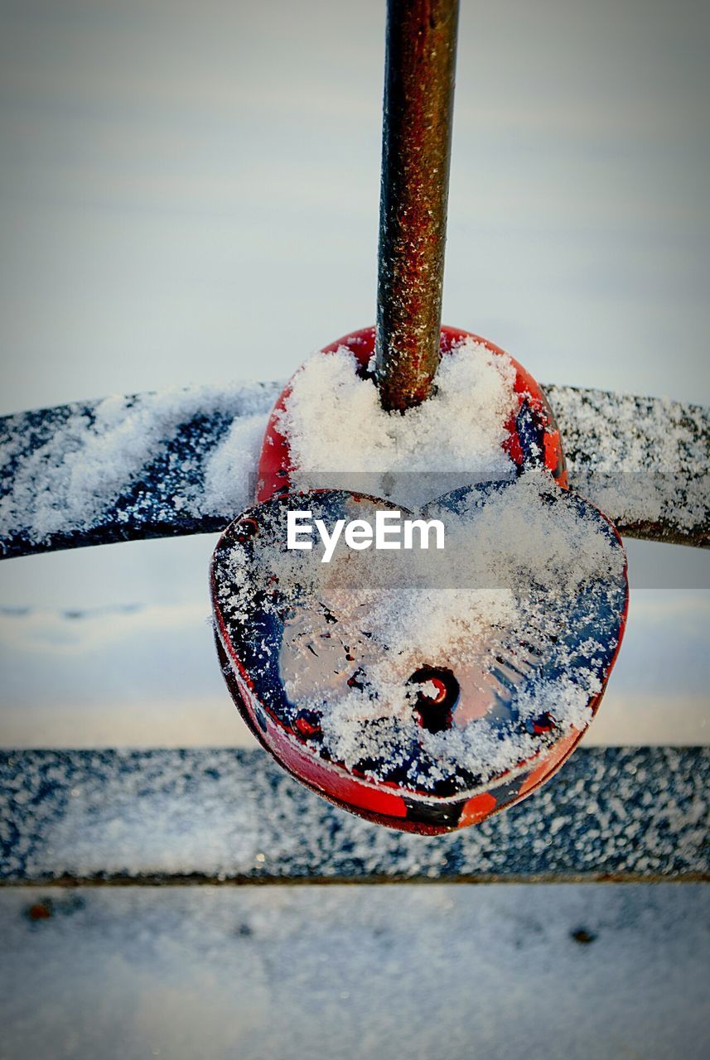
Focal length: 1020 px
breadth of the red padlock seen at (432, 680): 6.2 cm.
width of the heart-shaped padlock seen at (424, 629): 6.4 cm.
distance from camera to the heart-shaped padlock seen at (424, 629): 15.9 cm.
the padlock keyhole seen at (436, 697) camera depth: 15.3 cm.
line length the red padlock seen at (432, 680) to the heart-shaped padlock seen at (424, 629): 0.8 cm.
